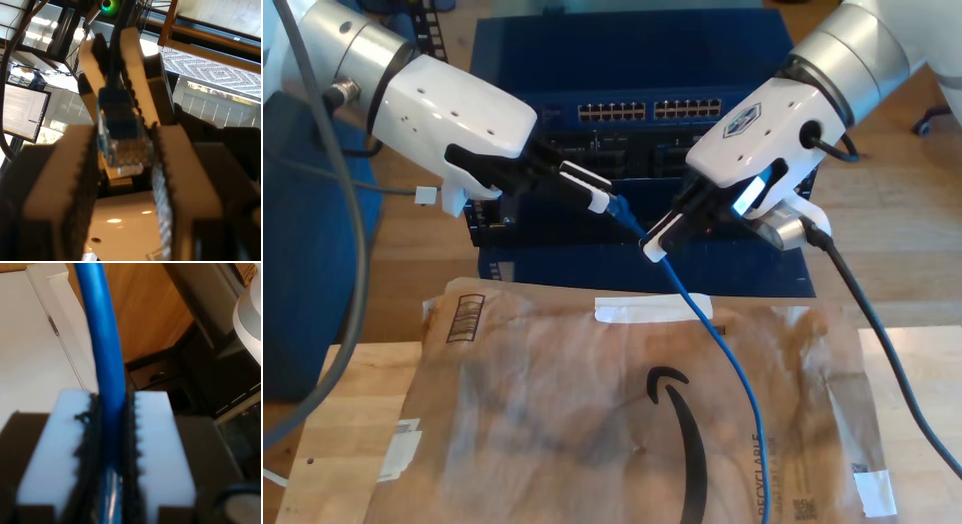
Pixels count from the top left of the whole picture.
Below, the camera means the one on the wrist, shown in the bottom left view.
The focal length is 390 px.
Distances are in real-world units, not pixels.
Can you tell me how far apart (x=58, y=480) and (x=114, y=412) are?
0.040 metres

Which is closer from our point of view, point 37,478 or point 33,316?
point 37,478

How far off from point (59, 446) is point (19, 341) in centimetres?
153.4

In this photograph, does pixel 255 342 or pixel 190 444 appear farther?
pixel 255 342

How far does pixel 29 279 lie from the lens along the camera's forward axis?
5.716 feet

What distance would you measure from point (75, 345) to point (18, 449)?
159.9 centimetres

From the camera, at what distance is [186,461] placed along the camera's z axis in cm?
7.9

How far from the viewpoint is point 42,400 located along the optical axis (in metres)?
1.441

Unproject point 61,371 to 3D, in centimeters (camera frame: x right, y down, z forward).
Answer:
(-27.6, -8.8, 154.6)

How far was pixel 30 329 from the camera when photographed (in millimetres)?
1596

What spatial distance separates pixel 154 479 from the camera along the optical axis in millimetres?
73

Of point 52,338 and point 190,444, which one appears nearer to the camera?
point 190,444

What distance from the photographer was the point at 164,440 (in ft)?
0.280

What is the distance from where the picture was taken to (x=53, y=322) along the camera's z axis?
1.667 m

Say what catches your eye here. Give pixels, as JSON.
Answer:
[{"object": "cable", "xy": [102, 325]}]

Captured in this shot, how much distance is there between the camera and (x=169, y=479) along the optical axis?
7.4 centimetres

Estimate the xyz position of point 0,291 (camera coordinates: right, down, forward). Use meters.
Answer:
(-0.548, -0.430, 1.639)
